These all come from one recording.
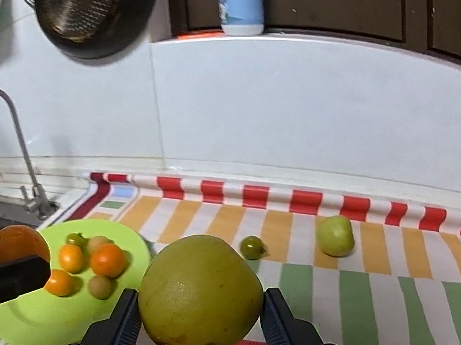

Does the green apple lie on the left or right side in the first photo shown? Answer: Right.
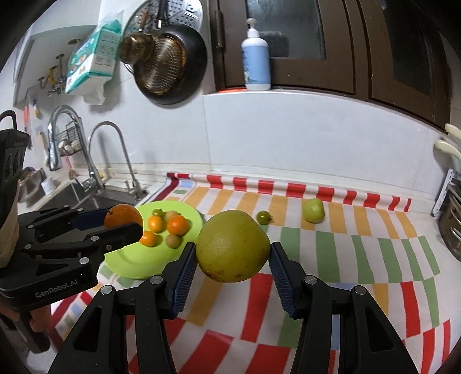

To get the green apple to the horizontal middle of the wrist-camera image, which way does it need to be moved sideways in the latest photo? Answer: Left.
